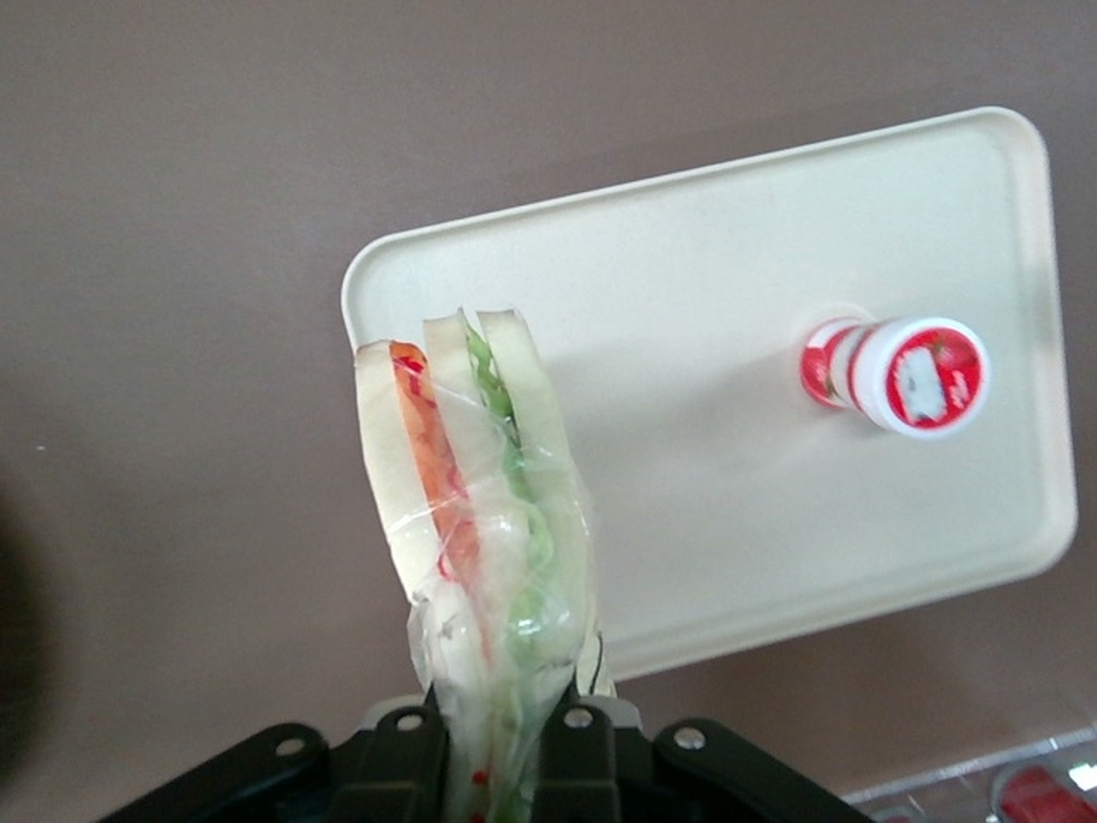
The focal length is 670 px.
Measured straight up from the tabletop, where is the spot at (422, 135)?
0.0 in.
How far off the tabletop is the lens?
13.8 in.
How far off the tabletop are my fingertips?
7.7 in.
